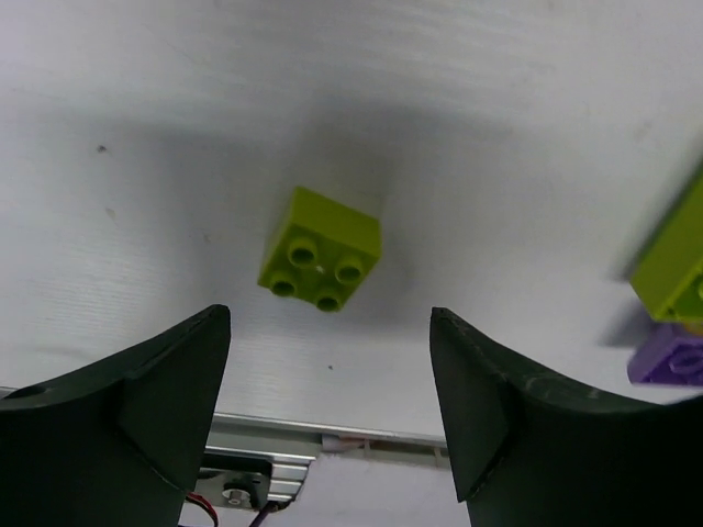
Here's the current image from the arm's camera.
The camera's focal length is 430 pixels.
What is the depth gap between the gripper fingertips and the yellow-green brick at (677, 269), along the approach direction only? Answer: 0.8 cm
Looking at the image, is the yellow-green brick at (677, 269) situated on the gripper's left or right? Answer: right
